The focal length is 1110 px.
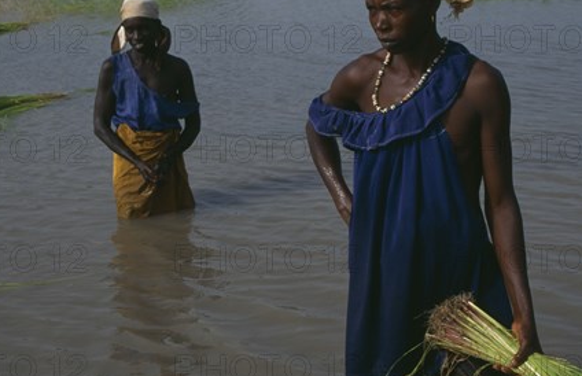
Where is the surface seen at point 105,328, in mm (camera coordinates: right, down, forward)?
(-819, 620, 4918)

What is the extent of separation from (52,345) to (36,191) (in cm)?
257

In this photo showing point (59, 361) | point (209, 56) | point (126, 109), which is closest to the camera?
point (59, 361)

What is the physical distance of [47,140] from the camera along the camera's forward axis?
8.50m

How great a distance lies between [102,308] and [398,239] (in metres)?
2.75

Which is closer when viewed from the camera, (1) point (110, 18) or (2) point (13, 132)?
(2) point (13, 132)

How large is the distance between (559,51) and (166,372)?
25.8 ft

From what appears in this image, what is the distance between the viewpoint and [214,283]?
546 centimetres

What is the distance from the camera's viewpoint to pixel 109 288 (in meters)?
5.43

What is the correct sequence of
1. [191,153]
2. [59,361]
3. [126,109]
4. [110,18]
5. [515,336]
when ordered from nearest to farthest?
[515,336] < [59,361] < [126,109] < [191,153] < [110,18]

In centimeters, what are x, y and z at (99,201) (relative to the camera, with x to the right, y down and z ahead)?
(-119, 8, 693)

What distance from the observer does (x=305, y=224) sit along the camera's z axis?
635 centimetres

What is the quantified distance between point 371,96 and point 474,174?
33 cm

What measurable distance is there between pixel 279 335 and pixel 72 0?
12455mm

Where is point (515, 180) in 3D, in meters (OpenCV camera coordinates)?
(1.40, -0.05, 6.92)

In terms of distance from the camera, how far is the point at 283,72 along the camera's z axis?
1081 centimetres

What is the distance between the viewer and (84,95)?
10188 mm

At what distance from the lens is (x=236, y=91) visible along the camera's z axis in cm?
1004

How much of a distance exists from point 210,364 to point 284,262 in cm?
126

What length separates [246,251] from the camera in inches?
234

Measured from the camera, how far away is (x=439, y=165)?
8.70 ft

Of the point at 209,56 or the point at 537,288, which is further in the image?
the point at 209,56

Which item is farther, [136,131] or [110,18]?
[110,18]
